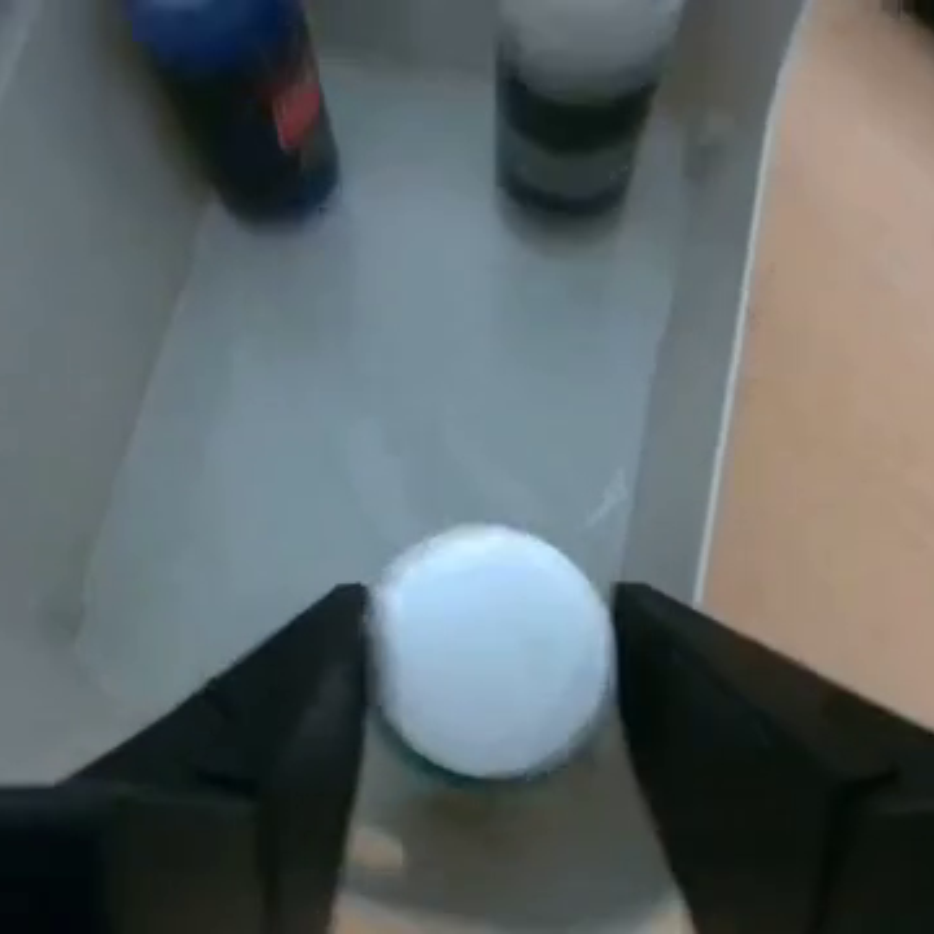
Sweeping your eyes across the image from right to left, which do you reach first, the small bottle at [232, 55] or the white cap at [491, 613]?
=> the white cap
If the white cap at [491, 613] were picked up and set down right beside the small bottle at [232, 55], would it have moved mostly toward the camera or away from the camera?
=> away from the camera
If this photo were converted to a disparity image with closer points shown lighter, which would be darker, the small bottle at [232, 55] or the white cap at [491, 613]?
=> the small bottle
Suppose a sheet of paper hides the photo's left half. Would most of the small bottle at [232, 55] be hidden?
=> yes
